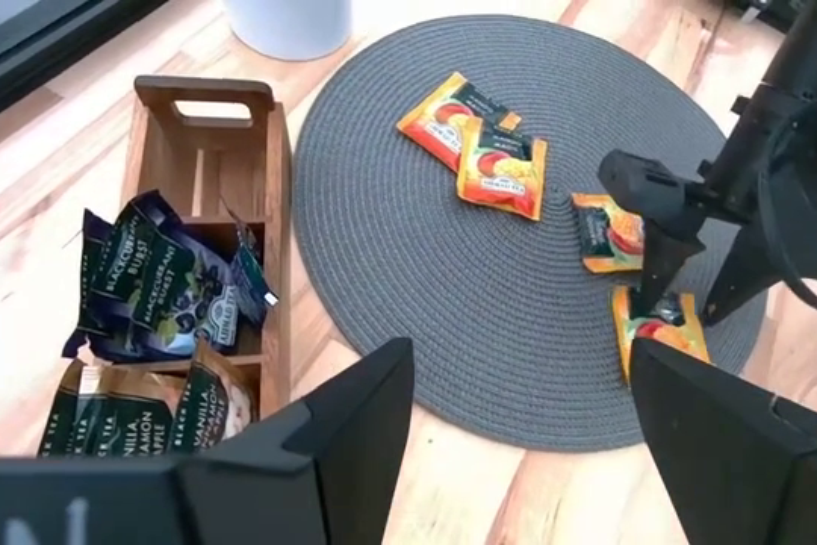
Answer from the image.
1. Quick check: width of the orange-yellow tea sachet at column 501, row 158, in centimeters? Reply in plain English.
The physical width of the orange-yellow tea sachet at column 501, row 158 comes out to 6.3 cm.
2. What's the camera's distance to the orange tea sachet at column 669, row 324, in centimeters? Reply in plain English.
In camera coordinates, the orange tea sachet at column 669, row 324 has a depth of 33.5 cm.
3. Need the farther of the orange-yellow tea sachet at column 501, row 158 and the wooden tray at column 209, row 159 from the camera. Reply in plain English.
Of the orange-yellow tea sachet at column 501, row 158 and the wooden tray at column 209, row 159, the more distant from the viewpoint is the orange-yellow tea sachet.
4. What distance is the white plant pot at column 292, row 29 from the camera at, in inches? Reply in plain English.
In camera coordinates, the white plant pot at column 292, row 29 has a depth of 13.6 in.
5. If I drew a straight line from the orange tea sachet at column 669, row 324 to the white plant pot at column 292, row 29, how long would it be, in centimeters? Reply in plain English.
The Euclidean distance from the orange tea sachet at column 669, row 324 to the white plant pot at column 292, row 29 measures 33.6 cm.
